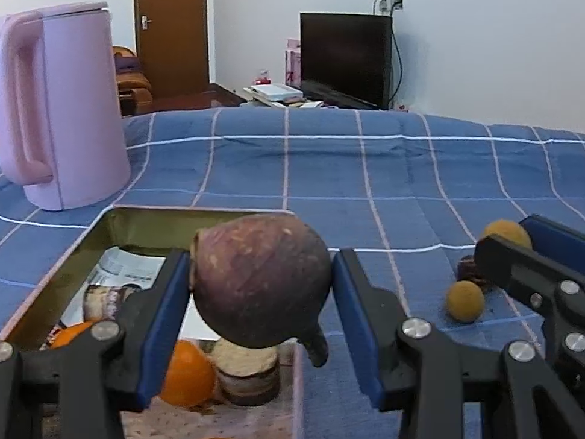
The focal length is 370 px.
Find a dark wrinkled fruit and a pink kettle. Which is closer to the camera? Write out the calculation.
Dark wrinkled fruit: at (263, 271), depth ≈ 10.4 cm
Pink kettle: at (52, 80), depth ≈ 30.8 cm
Depths: 10.4 < 30.8
Closer to the camera: dark wrinkled fruit
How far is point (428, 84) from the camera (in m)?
1.513
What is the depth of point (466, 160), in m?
0.399
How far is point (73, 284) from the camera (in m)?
0.216
